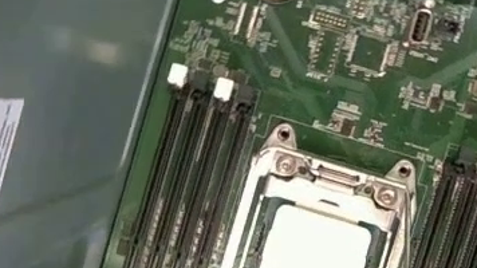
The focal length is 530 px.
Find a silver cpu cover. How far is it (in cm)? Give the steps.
Pixel: (322, 225)
Endpoints: (235, 220), (401, 264)
Size in pixels = sqrt((401 - 235)^2 + (264 - 220)^2) = 172 px
Actual size: about 7.6 cm
Distance = focal length * actual size / size in pixels = 530 * 7.6 / 172 = 23.4 cm
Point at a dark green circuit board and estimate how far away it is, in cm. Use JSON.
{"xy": [369, 99], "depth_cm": 23.6}
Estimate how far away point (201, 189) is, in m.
0.24
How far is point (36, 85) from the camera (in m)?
0.14
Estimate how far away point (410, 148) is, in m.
0.24
